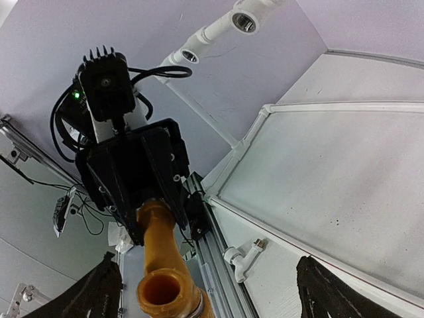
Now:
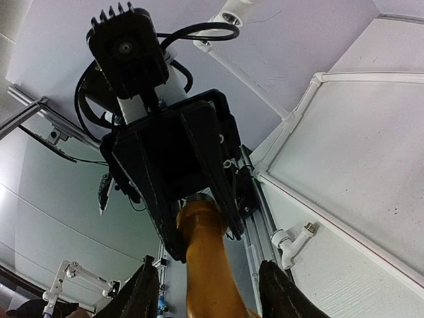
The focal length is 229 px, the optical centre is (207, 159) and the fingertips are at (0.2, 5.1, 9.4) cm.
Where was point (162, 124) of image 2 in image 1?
[127, 144]
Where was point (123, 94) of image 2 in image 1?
[100, 117]
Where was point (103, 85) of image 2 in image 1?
[77, 109]
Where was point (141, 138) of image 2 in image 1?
[111, 153]
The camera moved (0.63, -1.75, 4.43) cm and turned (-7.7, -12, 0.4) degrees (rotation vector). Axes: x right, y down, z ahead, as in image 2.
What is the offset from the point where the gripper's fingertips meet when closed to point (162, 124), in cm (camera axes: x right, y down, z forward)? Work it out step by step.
In image 1: (127, 144)
Lens distortion: too large to triangulate
Depth by eye ≈ 15.1 cm
Right of the camera = (x - centre x) * depth / focal length = (162 - 207) * 15.1 / 229 = -3.0 cm
Down from the camera = (y - centre y) * depth / focal length = (124 - 159) * 15.1 / 229 = -2.3 cm
From the fingertips = (right, down, depth) - fingertips = (-3.0, -2.3, 15.1) - (0.2, 5.1, 9.4) = (-3.2, -7.4, 5.7) cm
Would the fingertips close on that exact spot? no
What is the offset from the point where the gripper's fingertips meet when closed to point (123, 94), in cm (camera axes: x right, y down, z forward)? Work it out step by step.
In image 1: (100, 117)
Lens distortion: too large to triangulate
Depth by eye ≈ 13.3 cm
Right of the camera ≈ -5.2 cm
Down from the camera ≈ -4.1 cm
From the fingertips = (right, down, depth) - fingertips = (-5.2, -4.1, 13.3) - (0.2, 5.1, 9.4) = (-5.4, -9.2, 3.9) cm
Would the fingertips close on that exact spot? no
